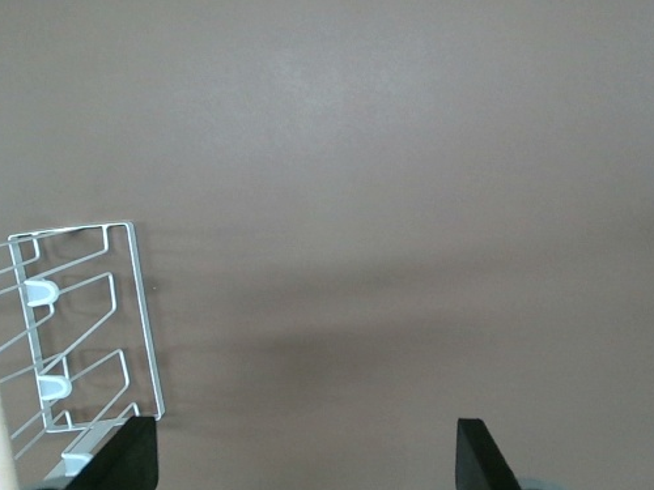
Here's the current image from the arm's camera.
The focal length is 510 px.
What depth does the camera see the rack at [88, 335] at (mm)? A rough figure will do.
Looks like 562 millimeters.

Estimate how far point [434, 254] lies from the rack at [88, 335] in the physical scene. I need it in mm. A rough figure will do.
They're about 388 millimeters apart.

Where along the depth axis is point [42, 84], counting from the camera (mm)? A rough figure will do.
Somewhere near 525 millimeters.

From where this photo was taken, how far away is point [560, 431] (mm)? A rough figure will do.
It's about 573 millimeters away.

